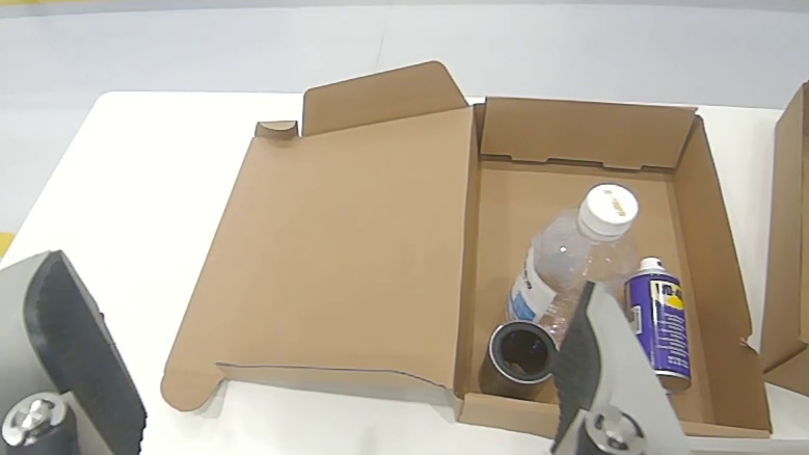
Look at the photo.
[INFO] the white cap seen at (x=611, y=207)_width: 3.0cm
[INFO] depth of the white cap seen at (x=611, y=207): 29.2cm
